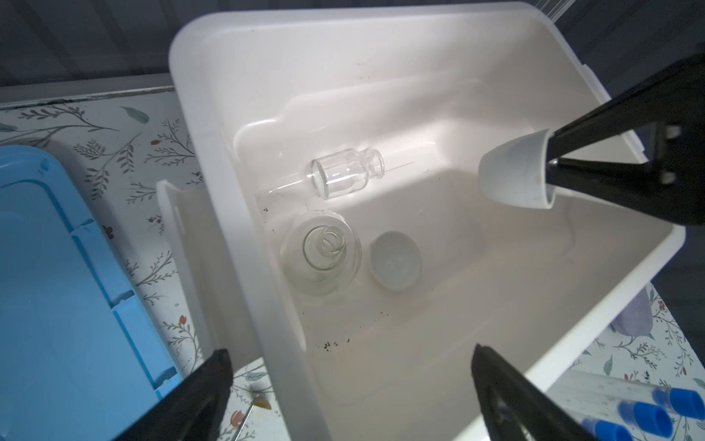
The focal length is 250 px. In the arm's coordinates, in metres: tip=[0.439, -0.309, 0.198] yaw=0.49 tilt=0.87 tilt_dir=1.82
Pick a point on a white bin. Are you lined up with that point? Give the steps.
White bin: at (431, 83)
Where the gripper would land, going straight down: (303, 339)
Gap right in the picture ≈ 0.106 m
Gap up in the picture ≈ 0.228 m
Picture right, in the arm's axes = (cos(yaw), sin(yaw)) = (cos(0.49), sin(0.49)) = (0.882, 0.471)
Picture up, in the arm's axes = (-sin(yaw), cos(yaw)) = (-0.471, 0.882)
Move = gap right · picture right + gap up · picture up = 0.106 · (0.882, 0.471) + 0.228 · (-0.471, 0.882) = (-0.014, 0.251) m
Target = tip + move = (0.439, -0.309) + (-0.014, 0.251) = (0.425, -0.058) m
Length of the move = √((-0.014)² + 0.251²) = 0.251 m
Lined up (within 0.02 m)? 0.251 ≥ 0.02, so no
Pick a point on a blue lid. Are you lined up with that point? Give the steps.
Blue lid: at (86, 366)
Where the gripper would land, going straight down: (303, 339)
Gap right in the picture ≈ -0.174 m
Gap up in the picture ≈ -0.015 m
Picture right, in the arm's axes = (cos(yaw), sin(yaw)) = (cos(0.49), sin(0.49)) = (0.882, 0.471)
Picture up, in the arm's axes = (-sin(yaw), cos(yaw)) = (-0.471, 0.882)
Move = gap right · picture right + gap up · picture up = -0.174 · (0.882, 0.471) + (-0.015) · (-0.471, 0.882) = (-0.146, -0.095) m
Target = tip + move = (0.439, -0.309) + (-0.146, -0.095) = (0.293, -0.404) m
Length of the move = √((-0.146)² + (-0.095)²) = 0.174 m
Lined up (within 0.02 m)? 0.174 ≥ 0.02, so no
